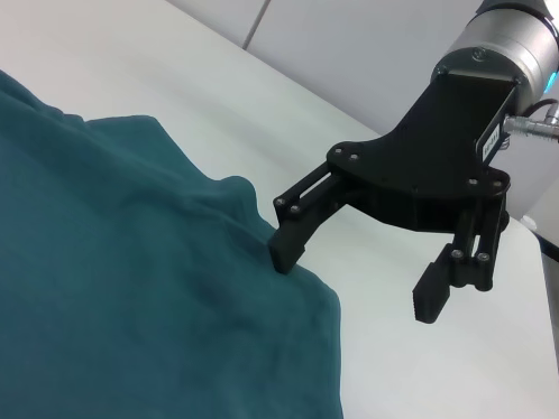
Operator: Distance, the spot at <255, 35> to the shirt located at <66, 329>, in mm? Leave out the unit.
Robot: 564
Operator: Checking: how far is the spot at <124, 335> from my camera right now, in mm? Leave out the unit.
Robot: 354
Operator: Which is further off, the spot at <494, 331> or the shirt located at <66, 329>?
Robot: spot at <494, 331>
